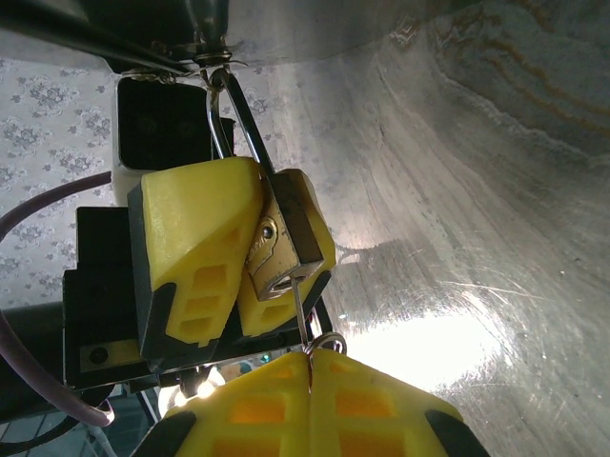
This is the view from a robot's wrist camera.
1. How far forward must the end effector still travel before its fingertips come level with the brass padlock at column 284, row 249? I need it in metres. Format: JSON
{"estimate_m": 0.013}
